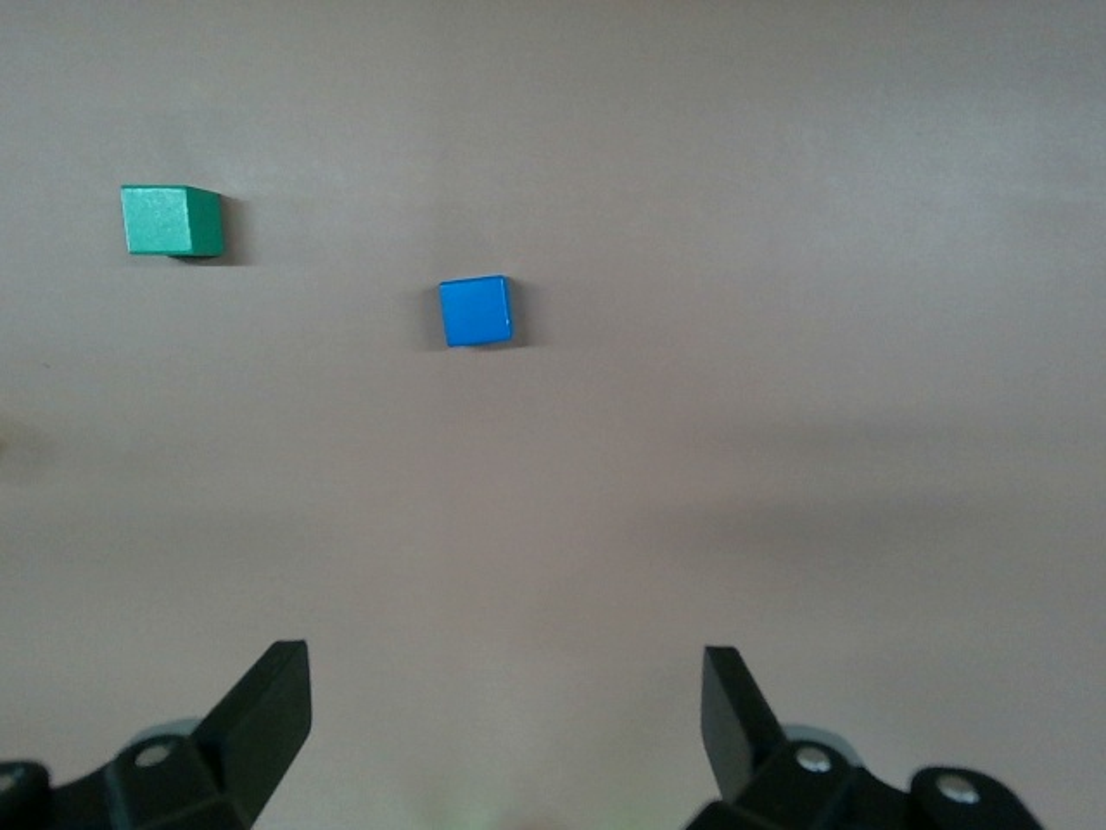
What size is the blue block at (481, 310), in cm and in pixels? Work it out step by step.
Real span ≈ 5.2 cm
Opposite edges: (442, 315), (509, 307)
Span in pixels = √((509 − 442)² + (315 − 307)²) = 67 px
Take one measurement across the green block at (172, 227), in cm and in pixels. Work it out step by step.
Real span ≈ 5.0 cm
Opposite edges: (172, 185), (172, 255)
Span in pixels = 255 − 185 = 70 px
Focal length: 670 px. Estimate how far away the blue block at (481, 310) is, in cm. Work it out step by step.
Distance from the camera = focal length × real span / span in pixels = 670 × 5.2 / 67 = 52.0 cm
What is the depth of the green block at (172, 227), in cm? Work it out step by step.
Distance from the camera = focal length × real span / span in pixels = 670 × 5.0 / 70 = 47.9 cm
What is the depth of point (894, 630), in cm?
62.1
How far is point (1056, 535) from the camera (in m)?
0.60
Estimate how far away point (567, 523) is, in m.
0.59
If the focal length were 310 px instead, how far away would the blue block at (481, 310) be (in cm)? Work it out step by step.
Distance from the camera = focal length × real span / span in pixels = 310 × 5.2 / 67 = 24.1 cm
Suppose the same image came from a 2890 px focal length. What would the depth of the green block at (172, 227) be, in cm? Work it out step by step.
Distance from the camera = focal length × real span / span in pixels = 2890 × 5.0 / 70 = 206.4 cm
